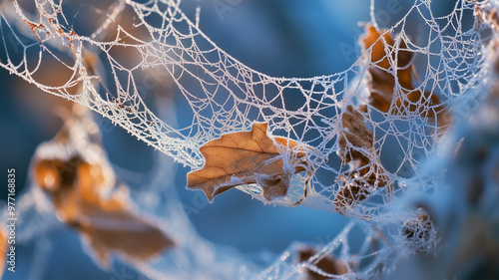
Would you mind estimating how wide the leaf caught in web at column 249, row 162 is? -> ~0.032 m.
So how far away from us is the leaf caught in web at column 249, row 162 in this picture? -> ~0.251 m.
How much does the leaf caught in web at column 249, row 162 measure along its longest side? -> ~0.055 m.
